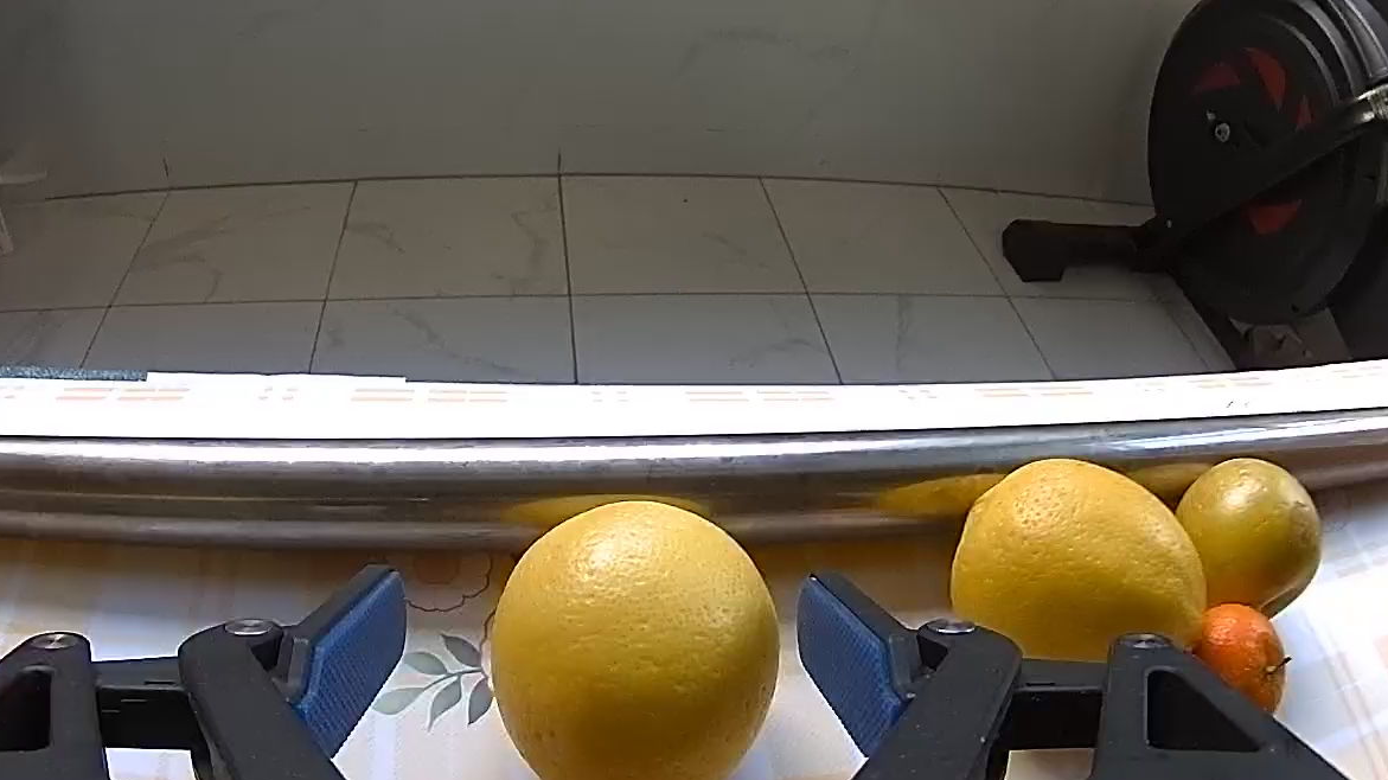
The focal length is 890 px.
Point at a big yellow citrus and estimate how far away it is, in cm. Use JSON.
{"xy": [634, 659], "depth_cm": 14.4}
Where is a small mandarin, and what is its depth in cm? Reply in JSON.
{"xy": [1242, 653], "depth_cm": 16.2}
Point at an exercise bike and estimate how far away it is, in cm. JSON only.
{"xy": [1290, 167], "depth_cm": 82.1}
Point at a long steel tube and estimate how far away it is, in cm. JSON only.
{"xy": [377, 481], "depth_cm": 20.2}
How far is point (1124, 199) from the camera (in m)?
1.319
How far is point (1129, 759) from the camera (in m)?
0.063
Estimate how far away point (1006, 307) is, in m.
1.102
